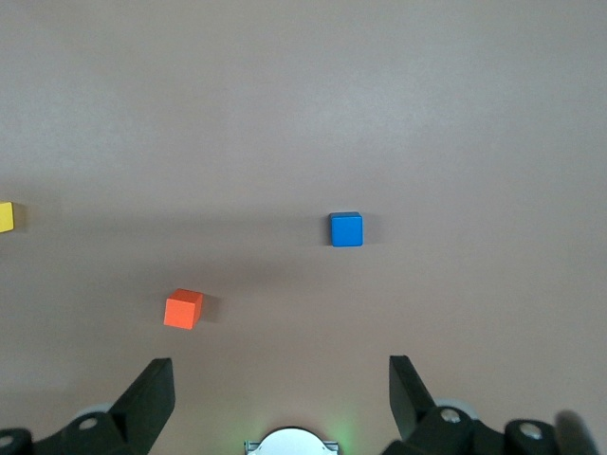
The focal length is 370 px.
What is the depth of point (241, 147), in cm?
61.8
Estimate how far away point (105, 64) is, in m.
0.597
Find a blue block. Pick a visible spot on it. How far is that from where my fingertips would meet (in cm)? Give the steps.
Where the fingertips would meet: pixel (281, 362), depth ≈ 16.4 cm
Blue block: pixel (345, 228), depth ≈ 59.1 cm
Ahead = object depth - fingertip depth = 59.1 - 16.4 = 42.7 cm
Right of the fingertips ≈ 7.5 cm
Down from the fingertips ≈ -6.0 cm
Straight-line distance = sqrt(ahead^2 + right^2 + down^2) = sqrt(42.7^2 + 7.5^2 + (-6.0)^2) = 43.8 cm
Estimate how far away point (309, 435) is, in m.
0.712
